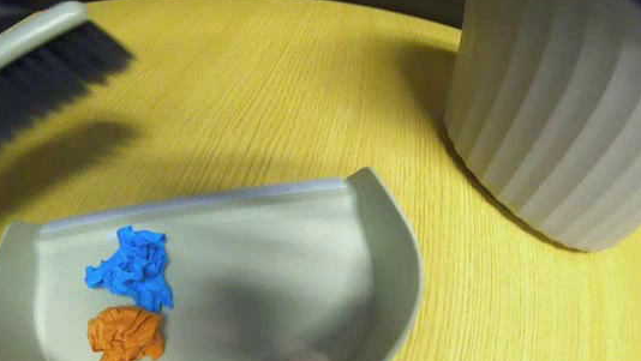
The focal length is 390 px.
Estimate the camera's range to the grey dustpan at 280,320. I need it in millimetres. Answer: 152 mm
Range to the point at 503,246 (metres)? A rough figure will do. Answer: 0.21 m
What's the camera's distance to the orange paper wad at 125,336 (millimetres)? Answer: 135 mm
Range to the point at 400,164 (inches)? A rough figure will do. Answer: 10 in
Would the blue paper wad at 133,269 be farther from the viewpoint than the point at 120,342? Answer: Yes
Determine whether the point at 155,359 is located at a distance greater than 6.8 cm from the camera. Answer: Yes
